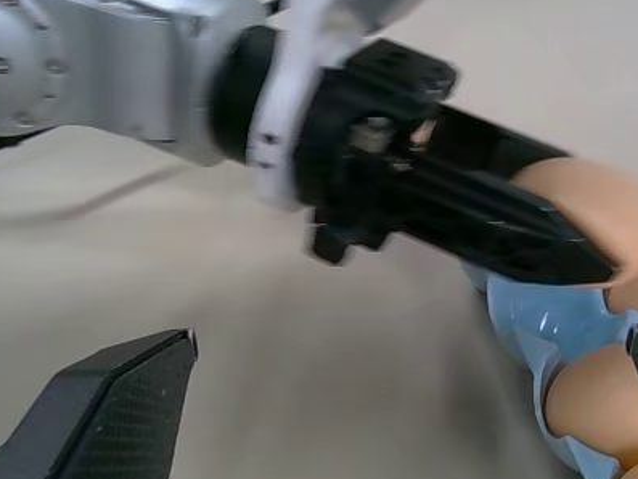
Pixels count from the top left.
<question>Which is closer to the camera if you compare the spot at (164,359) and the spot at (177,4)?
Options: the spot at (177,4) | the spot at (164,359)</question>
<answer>the spot at (164,359)</answer>
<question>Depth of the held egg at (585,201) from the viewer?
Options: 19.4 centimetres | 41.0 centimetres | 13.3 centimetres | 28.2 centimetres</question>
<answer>19.4 centimetres</answer>
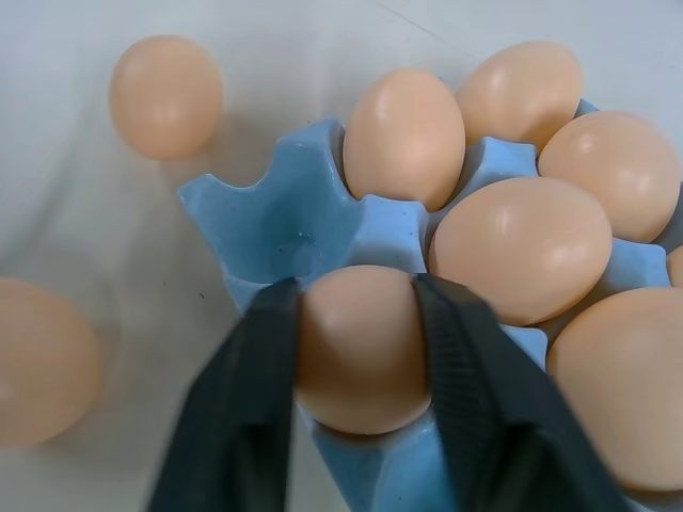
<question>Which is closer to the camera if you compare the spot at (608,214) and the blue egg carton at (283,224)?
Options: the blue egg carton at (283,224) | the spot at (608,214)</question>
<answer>the spot at (608,214)</answer>
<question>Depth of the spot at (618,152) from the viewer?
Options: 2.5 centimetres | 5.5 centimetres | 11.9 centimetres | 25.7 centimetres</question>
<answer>11.9 centimetres</answer>
